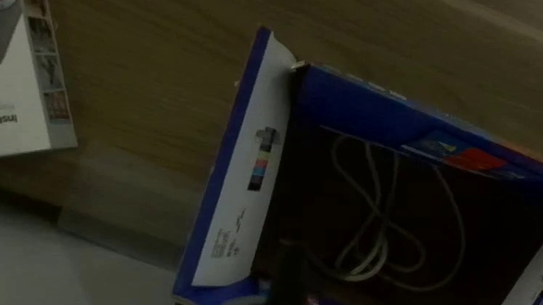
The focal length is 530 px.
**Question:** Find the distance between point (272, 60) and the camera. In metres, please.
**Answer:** 0.286 m

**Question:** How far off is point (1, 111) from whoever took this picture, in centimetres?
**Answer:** 46.9 cm

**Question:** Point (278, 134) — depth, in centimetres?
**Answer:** 32.3 cm

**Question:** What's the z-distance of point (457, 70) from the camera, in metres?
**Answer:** 0.524 m

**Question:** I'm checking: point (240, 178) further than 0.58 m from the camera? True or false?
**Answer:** false

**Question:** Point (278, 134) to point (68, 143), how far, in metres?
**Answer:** 0.263 m

